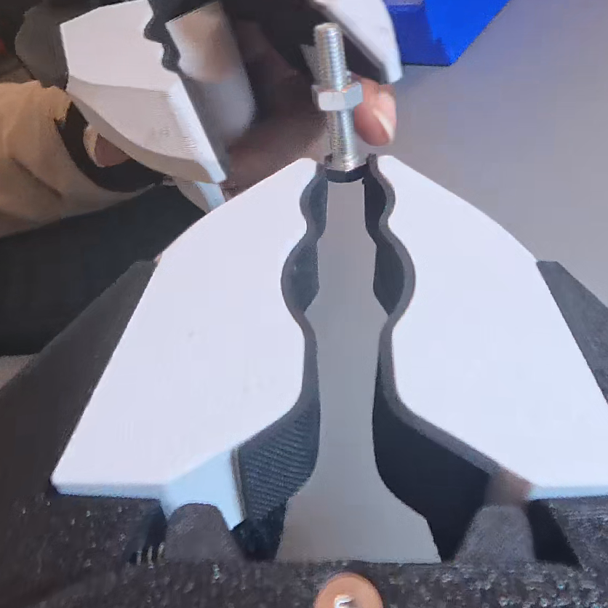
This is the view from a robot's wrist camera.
Prompt: For this image, determine the depth of the point at (278, 15). Answer in a sentence.
Response: In camera coordinates, the point at (278, 15) has a depth of 0.154 meters.

Prompt: Let me know the depth of the point at (191, 318). Tell me briefly.
Response: The depth at the point at (191, 318) is 0.088 meters.

Prompt: What is the Euclidean distance between the point at (485, 444) and the point at (278, 15)? Answer in a sentence.
Response: The straight-line distance between the point at (485, 444) and the point at (278, 15) is 0.132 meters.

